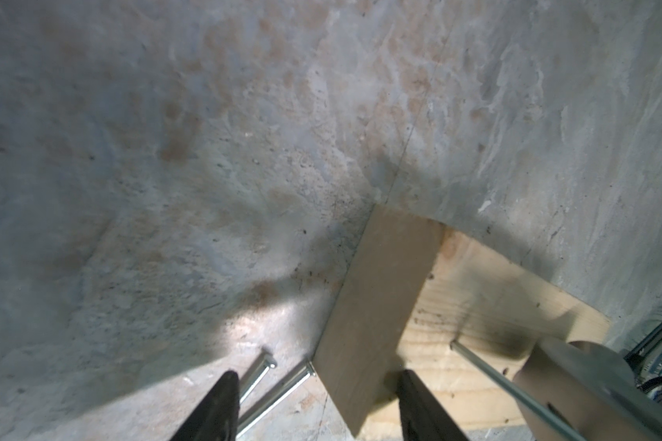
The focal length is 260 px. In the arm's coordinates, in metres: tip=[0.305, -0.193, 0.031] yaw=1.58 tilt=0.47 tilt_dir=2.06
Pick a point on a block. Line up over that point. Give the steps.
Block: pixel (463, 300)
Spot straight below the gripper: (293, 337)
Error right in the image ≈ 0.055 m
Error up in the image ≈ 0.022 m
Image right, in the arm's axes = (cos(yaw), sin(yaw)) = (cos(1.58), sin(1.58)) = (-0.009, 1.000)
Image up, in the arm's axes = (-sin(yaw), cos(yaw)) = (-1.000, -0.009)
Move = error right × image right + error up × image up = 0.055 × (-0.009, 1.000) + 0.022 × (-1.000, -0.009) = (-0.022, 0.055) m
Target = tip + move = (0.305, -0.193) + (-0.022, 0.055) = (0.283, -0.138) m
Distance to move = √((-0.022)² + 0.055²) = 0.059 m
Lined up before the move (within 0.02 m)? 0.059 ≥ 0.02, so no
